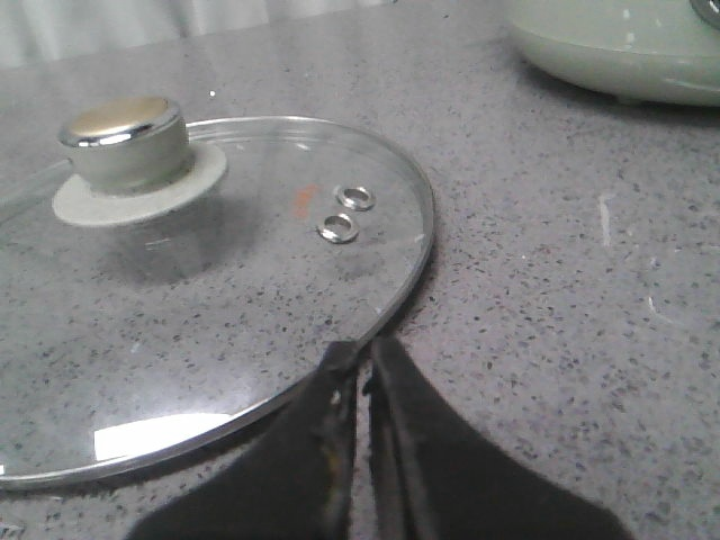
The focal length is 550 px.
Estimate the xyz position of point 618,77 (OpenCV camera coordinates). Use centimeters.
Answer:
(13.0, -8.6, 28.3)

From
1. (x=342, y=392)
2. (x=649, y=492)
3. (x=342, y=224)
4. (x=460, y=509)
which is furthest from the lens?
(x=342, y=224)

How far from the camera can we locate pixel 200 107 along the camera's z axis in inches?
16.28

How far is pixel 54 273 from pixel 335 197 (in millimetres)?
132

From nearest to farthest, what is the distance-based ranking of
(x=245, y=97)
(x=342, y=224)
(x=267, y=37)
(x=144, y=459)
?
(x=144, y=459), (x=342, y=224), (x=245, y=97), (x=267, y=37)

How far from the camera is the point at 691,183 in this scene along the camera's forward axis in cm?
24.0

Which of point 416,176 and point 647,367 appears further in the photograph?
point 416,176

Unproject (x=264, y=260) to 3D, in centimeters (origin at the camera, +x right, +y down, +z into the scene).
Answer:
(-4.1, 0.5, 23.7)

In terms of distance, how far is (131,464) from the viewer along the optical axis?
16.1 centimetres

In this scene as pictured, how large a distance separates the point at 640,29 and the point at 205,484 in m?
0.28

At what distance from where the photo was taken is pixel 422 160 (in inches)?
11.59

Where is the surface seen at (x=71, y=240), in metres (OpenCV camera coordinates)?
(-0.142, -0.004, 0.274)

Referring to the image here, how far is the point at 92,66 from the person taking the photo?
21.91 inches

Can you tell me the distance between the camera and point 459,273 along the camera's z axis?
21.3cm

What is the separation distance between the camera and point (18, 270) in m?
0.26

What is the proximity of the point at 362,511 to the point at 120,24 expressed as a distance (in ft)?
2.00

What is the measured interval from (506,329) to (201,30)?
54.7 cm

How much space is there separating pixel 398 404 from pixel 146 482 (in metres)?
0.11

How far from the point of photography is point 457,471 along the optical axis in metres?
0.06

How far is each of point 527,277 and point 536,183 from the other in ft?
0.23

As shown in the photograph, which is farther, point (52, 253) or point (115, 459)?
point (52, 253)

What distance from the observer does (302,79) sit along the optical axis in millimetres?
435

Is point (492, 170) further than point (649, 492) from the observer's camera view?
Yes
